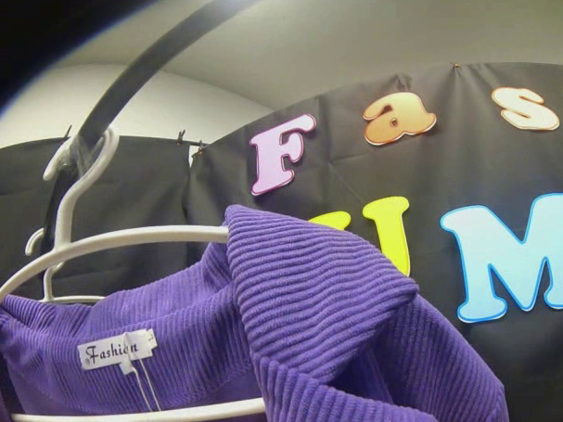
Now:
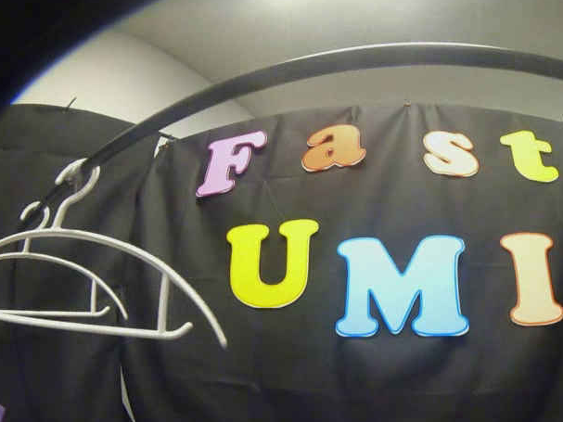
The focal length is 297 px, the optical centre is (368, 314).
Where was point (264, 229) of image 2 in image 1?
[345, 216]
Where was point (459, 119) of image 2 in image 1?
[515, 74]
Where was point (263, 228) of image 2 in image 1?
[343, 215]
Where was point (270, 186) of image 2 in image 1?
[337, 169]
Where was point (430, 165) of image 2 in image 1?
[512, 121]
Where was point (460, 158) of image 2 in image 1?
[537, 111]
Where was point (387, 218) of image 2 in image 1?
[485, 183]
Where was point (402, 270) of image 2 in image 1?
[520, 237]
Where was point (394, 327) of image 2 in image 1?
[525, 304]
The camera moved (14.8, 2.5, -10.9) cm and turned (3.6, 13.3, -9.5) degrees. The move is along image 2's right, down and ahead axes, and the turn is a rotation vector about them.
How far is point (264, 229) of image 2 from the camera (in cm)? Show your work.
Match in image 1: (345, 216)
Lens distortion: too large to triangulate
Depth by eye ≈ 93.2 cm
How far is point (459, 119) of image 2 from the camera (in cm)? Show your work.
Match in image 1: (515, 74)
Lens distortion: too large to triangulate
Depth by eye ≈ 85.2 cm
